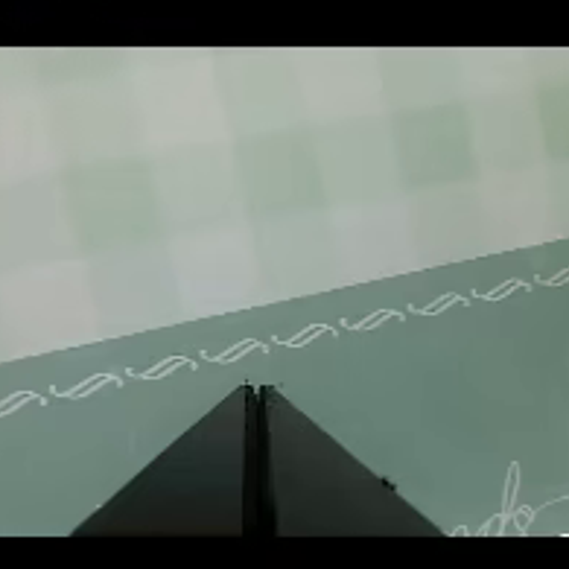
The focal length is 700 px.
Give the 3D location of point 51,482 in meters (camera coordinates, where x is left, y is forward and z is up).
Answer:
(0.106, 0.314, -0.090)

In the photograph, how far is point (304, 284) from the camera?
33.6 centimetres

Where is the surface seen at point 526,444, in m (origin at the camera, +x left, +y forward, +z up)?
(-0.124, 0.361, -0.083)

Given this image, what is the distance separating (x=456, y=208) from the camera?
1.151ft

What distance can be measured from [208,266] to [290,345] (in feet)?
0.178

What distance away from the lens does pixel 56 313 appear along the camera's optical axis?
12.30 inches

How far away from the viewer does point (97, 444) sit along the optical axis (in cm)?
31.7

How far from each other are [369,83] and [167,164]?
0.344 feet

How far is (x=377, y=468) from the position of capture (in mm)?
346

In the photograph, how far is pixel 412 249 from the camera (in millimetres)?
347

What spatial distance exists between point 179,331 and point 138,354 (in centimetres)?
2.1

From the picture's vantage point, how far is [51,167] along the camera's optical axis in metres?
0.310

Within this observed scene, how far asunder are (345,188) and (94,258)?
0.122m

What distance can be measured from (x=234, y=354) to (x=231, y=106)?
0.116 meters

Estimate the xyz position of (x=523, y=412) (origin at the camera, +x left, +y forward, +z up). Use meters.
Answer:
(-0.123, 0.361, -0.066)

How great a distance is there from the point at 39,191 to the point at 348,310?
0.153 m

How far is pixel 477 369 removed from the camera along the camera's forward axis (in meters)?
0.355

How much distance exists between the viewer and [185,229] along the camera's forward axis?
323mm
